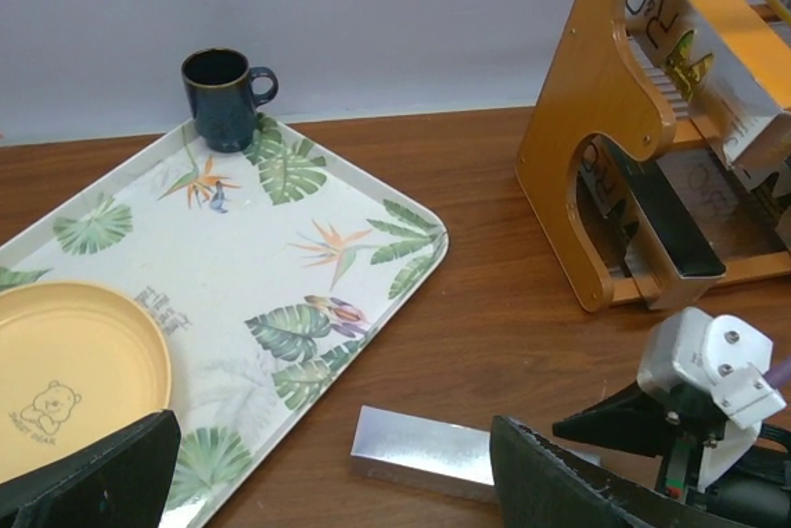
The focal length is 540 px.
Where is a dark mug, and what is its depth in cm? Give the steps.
Location: (219, 76)
Endpoints: (200, 135), (242, 54)
Size in pixels = √((242 - 200)² + (135 - 54)²) = 91 px
Actual size ≈ 8.6 cm
Distance from the camera = focal length × actual size / size in pixels = 540 × 8.6 / 91 = 51.0 cm
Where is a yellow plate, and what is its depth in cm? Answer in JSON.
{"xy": [50, 366], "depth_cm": 41.8}
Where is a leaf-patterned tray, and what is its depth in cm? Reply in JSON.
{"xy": [272, 257], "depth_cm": 48.7}
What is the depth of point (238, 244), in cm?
49.3
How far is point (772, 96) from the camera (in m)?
0.31
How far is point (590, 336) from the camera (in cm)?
46.7
